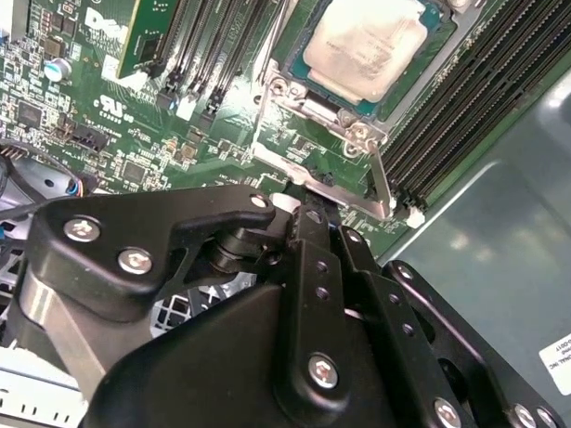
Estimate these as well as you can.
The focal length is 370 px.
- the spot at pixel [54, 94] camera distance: 184 millimetres
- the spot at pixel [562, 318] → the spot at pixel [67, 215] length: 158 millimetres
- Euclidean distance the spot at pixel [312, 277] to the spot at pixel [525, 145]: 151 millimetres
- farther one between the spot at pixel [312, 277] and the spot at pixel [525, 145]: The spot at pixel [525, 145]
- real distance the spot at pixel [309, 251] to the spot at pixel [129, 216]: 45 millimetres
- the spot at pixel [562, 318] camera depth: 131 millimetres
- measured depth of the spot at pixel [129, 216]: 80 millimetres
